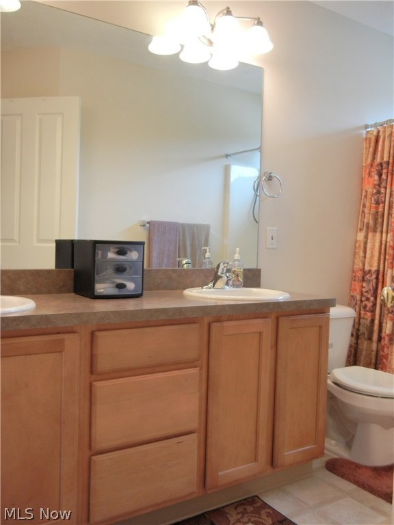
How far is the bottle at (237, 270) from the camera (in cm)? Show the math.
Endpoints: (237, 247), (236, 287)
Real size ~ 19.3 cm
Size in pixels = sqrt((237 - 236)**2 + (287 - 247)**2) = 40 px
Focal length ~ 460 px
Depth = focal length * real size / size in pixels = 460 * 19.3 / 40 = 221.9 cm
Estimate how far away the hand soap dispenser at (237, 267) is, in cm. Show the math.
Endpoints: (238, 247), (236, 287)
Real size ~ 19.4 cm
Size in pixels = sqrt((238 - 236)**2 + (287 - 247)**2) = 40 px
Depth = focal length * real size / size in pixels = 460 * 19.4 / 40 = 223.1 cm
